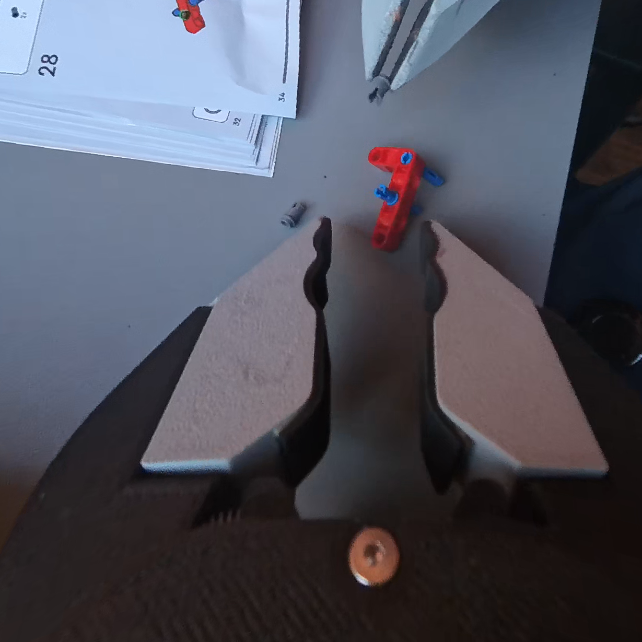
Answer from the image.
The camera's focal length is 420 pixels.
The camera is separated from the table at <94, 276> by 160 millimetres.
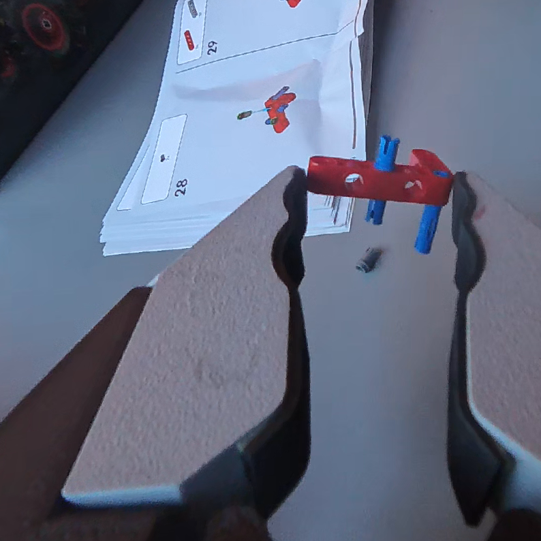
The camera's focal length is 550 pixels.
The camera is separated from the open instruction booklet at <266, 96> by 284 millimetres.
